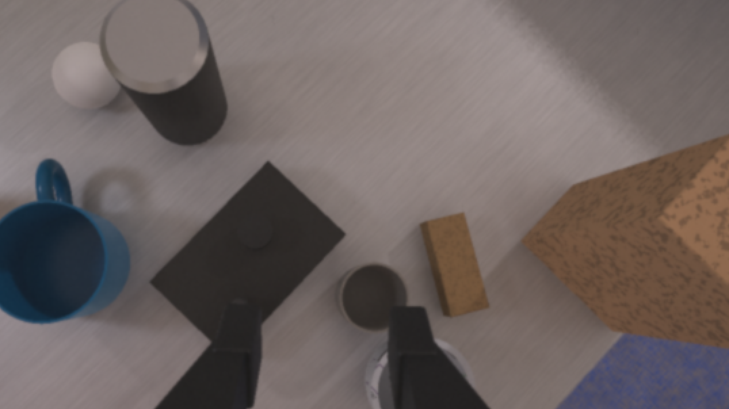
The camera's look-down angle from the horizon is 80°.
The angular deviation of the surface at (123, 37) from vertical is 90°.
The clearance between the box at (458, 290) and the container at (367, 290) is 2.7 centimeters.
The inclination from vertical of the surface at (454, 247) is 90°.
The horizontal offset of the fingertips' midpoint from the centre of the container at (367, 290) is 4.9 centimeters.
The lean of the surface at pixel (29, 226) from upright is 1°.
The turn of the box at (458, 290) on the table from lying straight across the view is 76°.
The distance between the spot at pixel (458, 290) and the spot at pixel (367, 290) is 5.9 centimeters.
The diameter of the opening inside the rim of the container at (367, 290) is 4.0 centimeters.
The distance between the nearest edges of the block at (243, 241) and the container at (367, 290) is 1.7 centimeters.
